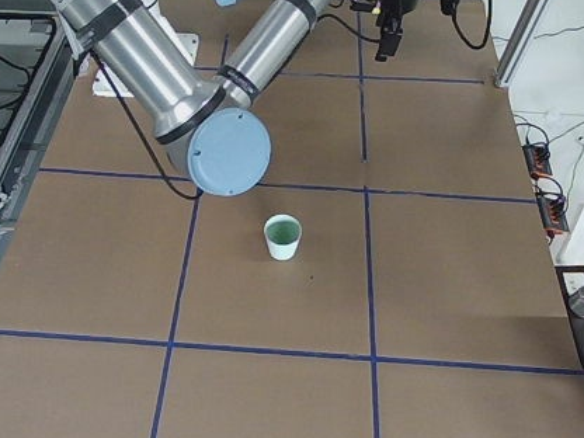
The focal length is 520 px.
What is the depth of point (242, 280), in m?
1.104
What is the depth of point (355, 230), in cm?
117.9
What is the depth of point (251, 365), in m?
1.002
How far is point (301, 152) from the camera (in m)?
1.310
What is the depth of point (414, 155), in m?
1.308
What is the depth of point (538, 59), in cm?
167.1
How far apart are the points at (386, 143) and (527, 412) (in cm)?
67.5
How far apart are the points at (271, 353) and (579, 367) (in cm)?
59.5
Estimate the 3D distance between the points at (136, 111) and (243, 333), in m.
0.686
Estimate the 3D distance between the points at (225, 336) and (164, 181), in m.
0.417
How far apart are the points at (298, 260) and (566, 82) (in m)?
1.109
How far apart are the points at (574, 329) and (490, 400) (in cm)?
25.8
